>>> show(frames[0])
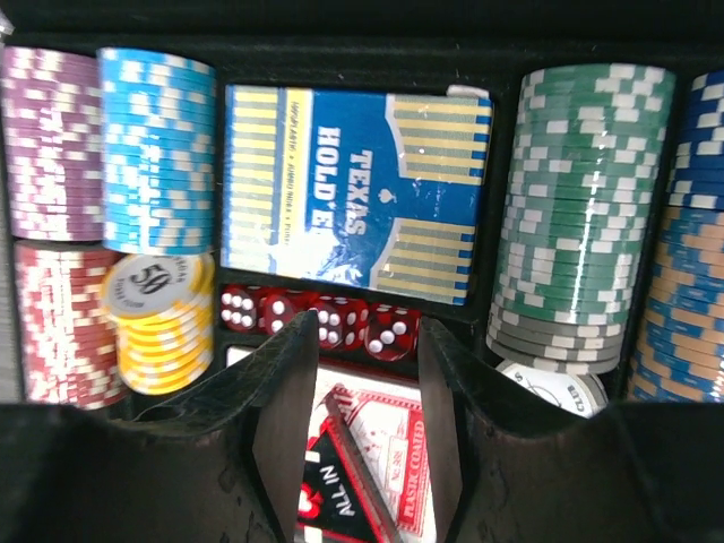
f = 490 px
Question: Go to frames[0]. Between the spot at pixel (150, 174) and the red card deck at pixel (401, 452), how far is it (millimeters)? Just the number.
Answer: 130

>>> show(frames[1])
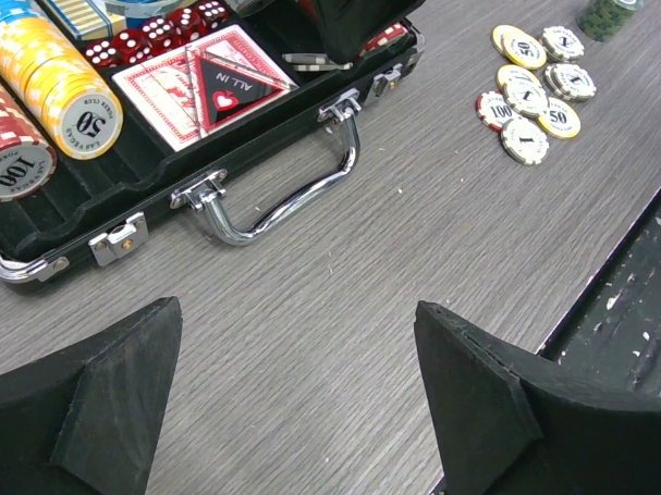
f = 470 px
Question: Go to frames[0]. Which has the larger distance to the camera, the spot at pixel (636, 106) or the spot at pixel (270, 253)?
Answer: spot at pixel (270, 253)

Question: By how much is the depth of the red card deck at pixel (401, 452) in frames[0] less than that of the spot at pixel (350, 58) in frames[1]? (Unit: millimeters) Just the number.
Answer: 98

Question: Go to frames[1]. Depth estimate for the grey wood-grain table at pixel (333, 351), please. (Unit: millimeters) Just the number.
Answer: 250

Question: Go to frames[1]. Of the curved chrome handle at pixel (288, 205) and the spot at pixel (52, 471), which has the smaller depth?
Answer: spot at pixel (52, 471)

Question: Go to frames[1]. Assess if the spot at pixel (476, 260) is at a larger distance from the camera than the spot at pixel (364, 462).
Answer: Yes

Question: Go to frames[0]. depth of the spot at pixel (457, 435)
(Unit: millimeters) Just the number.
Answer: 75

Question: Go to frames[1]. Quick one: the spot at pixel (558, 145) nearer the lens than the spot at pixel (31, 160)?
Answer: No

